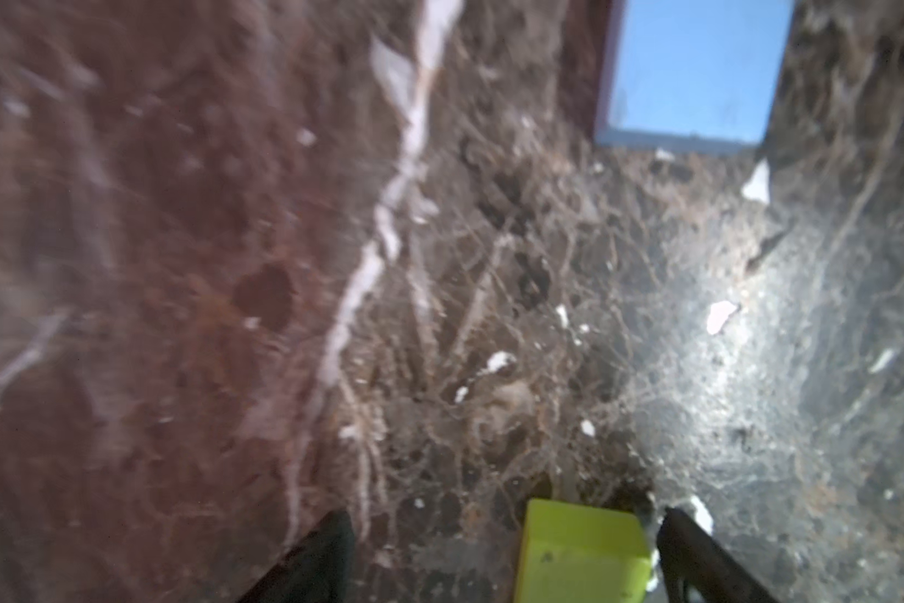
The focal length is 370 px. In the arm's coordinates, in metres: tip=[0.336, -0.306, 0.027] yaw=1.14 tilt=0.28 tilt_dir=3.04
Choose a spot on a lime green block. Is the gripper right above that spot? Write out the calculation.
Lime green block: pixel (584, 571)
Spot straight below the gripper: (507, 506)
Error right in the image ≈ 0.020 m
Error up in the image ≈ -0.004 m
Image right, in the arm's axes = (cos(yaw), sin(yaw)) = (cos(1.14), sin(1.14)) = (0.418, 0.909)
Image up, in the arm's axes = (-sin(yaw), cos(yaw)) = (-0.909, 0.418)
Move = error right × image right + error up × image up = 0.020 × (0.418, 0.909) + (-0.004) × (-0.909, 0.418) = (0.012, 0.017) m
New position = tip + move = (0.336, -0.306) + (0.012, 0.017) = (0.348, -0.289) m
Distance to move = √(0.012² + 0.017²) = 0.021 m
Lined up (within 0.02 m)? 0.021 ≥ 0.02, so no
